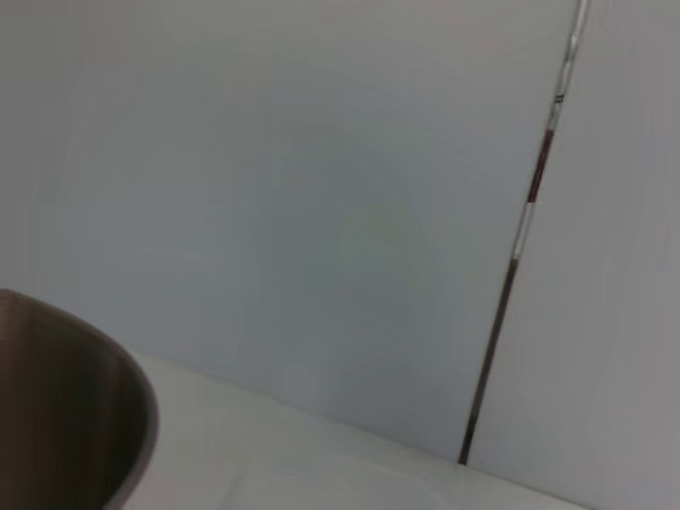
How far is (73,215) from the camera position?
479 millimetres

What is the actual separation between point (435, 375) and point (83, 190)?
28.7 centimetres

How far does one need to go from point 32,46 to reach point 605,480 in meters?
0.485

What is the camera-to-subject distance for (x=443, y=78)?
0.377 meters

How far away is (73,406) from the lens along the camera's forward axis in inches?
8.42

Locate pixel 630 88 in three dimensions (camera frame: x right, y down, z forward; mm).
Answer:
(150, -89, 343)

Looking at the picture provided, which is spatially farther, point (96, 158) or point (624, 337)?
point (96, 158)

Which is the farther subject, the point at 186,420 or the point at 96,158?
the point at 96,158

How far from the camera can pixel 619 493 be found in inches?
14.49

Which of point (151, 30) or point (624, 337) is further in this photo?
point (151, 30)

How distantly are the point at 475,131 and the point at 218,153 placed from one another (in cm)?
17.3

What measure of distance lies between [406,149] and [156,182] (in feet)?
0.603

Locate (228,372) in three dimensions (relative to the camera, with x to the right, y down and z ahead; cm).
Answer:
(-8.2, 8.0, 44.5)

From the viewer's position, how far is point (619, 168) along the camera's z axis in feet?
1.143

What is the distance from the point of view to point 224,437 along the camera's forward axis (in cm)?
36.9

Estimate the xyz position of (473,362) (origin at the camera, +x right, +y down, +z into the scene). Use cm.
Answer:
(7.5, 6.4, 38.5)

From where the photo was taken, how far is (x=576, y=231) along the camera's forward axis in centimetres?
35.9

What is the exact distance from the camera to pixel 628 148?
34.6 cm

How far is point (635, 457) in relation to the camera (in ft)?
1.190

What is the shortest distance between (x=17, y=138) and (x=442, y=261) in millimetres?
336

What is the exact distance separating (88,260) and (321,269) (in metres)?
0.185
